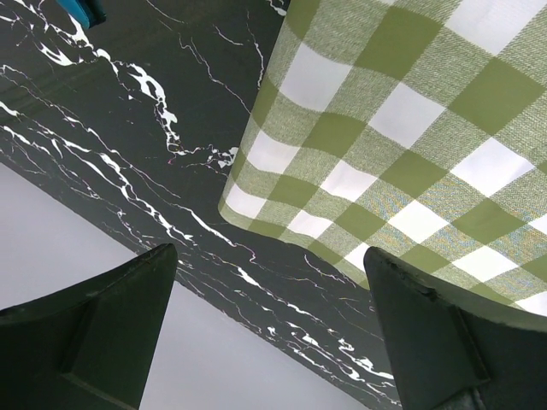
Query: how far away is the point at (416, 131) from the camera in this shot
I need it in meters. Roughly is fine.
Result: 0.16 m, roughly.
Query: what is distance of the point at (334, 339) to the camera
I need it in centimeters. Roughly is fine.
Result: Looks like 34 cm.
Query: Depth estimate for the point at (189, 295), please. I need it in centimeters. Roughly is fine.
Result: The point at (189, 295) sits about 43 cm away.
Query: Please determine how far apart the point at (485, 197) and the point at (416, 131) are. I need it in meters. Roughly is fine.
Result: It's about 0.05 m.
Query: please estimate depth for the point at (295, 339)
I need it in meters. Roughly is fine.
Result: Depth: 0.38 m.
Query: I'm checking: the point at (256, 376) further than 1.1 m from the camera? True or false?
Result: false
